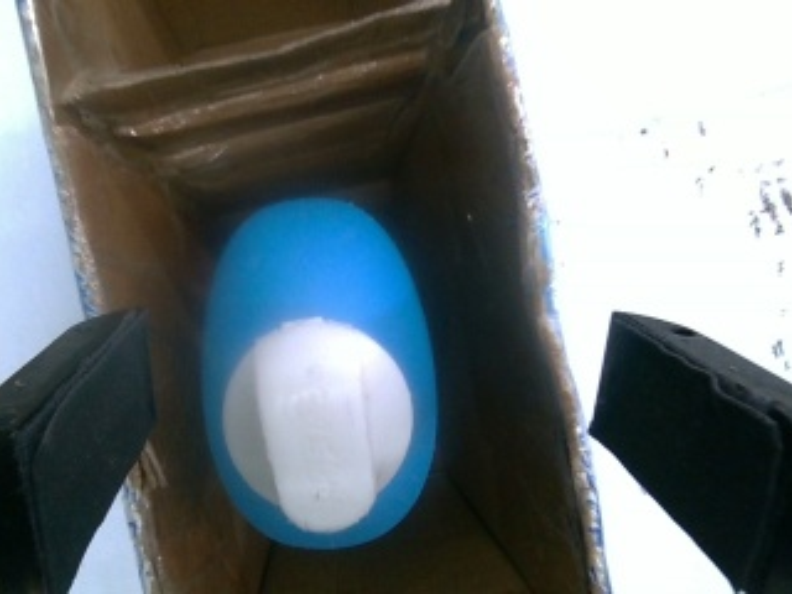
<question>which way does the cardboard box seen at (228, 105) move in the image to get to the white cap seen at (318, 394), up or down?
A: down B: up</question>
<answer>A: down</answer>
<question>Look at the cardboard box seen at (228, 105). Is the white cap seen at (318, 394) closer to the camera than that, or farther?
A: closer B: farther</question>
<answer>A: closer</answer>
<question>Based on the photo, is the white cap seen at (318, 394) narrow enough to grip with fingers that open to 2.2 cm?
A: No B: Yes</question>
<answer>A: No</answer>
